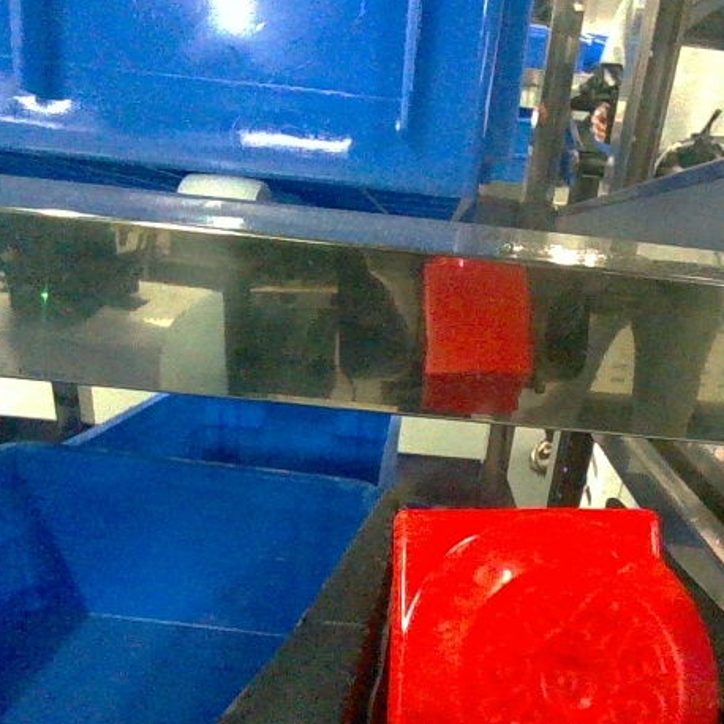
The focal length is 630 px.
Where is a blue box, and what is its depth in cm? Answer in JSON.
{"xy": [79, 604], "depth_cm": 57.2}
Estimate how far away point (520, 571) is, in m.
0.07
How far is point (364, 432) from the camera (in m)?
1.00
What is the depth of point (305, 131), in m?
0.17
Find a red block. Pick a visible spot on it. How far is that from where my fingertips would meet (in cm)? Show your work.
Where the fingertips would meet: at (497, 514), depth: about 10.1 cm
Red block: at (547, 620), depth: about 6.3 cm
Forward = object depth - fingertip depth = 6.3 - 10.1 = -3.8 cm
Right of the fingertips: about 0.2 cm
Down from the fingertips: about 0.2 cm
Distance = sqrt(forward^2 + right^2 + down^2) = sqrt((-3.8)^2 + 0.2^2 + 0.2^2) = 3.8 cm
